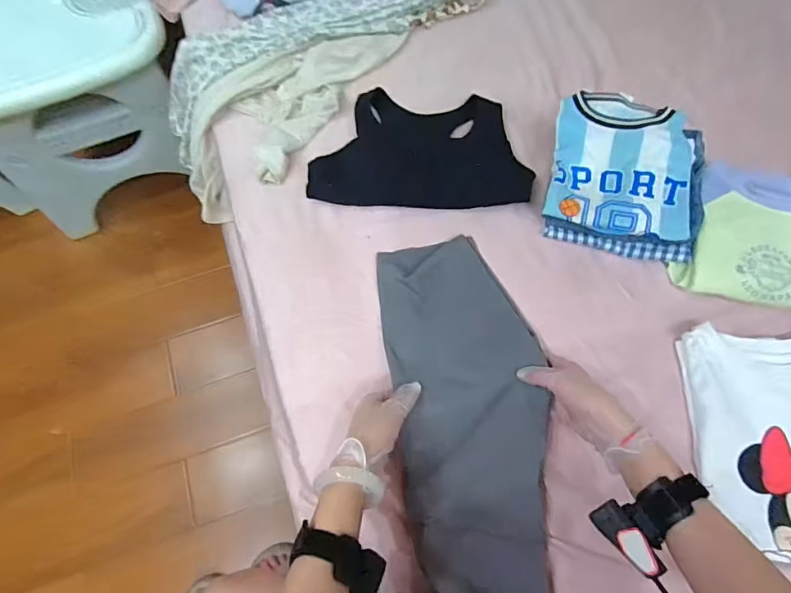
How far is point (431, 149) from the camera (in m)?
0.702
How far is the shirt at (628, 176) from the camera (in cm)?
62.4
